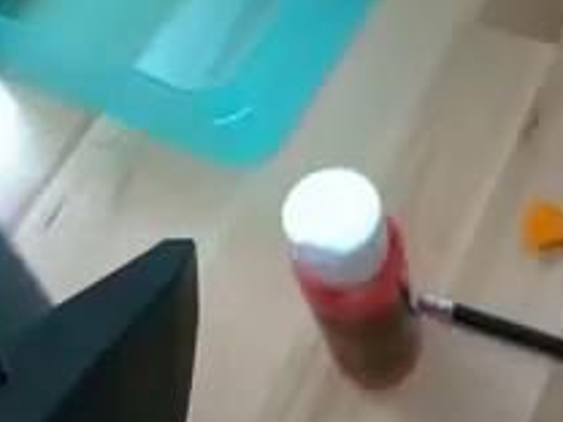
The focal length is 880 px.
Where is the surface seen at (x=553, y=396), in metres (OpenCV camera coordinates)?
(0.092, 0.063, 0.297)

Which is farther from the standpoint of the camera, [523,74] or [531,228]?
[523,74]

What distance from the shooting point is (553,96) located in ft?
1.163

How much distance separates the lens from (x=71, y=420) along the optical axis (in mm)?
71

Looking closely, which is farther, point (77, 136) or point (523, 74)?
point (77, 136)

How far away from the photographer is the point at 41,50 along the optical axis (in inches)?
13.97

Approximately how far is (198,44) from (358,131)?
9.4 cm

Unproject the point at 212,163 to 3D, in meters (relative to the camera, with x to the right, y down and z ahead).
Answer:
(-0.029, -0.021, 0.376)

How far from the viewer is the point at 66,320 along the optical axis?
0.279ft

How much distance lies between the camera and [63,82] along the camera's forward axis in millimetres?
386

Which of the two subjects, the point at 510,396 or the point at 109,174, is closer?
the point at 510,396

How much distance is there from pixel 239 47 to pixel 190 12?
36 mm

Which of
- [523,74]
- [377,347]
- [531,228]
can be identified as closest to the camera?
[377,347]

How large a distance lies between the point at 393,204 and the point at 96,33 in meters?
0.178

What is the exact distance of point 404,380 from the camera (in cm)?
31.2

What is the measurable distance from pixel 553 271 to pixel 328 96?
4.86 inches

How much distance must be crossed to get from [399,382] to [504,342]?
4.0 centimetres

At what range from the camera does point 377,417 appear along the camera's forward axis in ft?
1.010

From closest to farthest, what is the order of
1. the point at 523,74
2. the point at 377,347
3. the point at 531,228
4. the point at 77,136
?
the point at 377,347 < the point at 531,228 < the point at 523,74 < the point at 77,136

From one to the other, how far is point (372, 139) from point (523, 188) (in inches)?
2.59

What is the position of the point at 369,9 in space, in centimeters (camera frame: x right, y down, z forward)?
(4.1, -9.3, 39.8)

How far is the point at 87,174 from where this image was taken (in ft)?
1.272

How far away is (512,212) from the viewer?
333 millimetres
